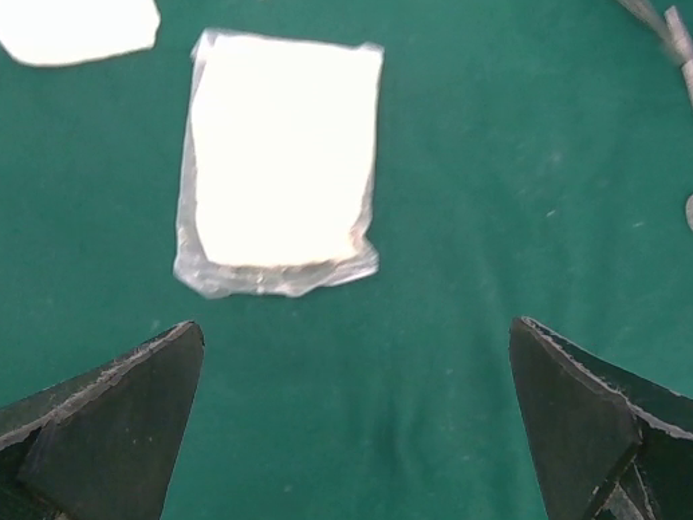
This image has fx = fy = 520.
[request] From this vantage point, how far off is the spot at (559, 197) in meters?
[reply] 0.275 m
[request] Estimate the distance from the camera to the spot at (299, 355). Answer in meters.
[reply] 0.248 m
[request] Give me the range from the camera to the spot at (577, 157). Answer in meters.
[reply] 0.278 m
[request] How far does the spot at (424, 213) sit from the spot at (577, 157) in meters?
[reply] 0.095 m
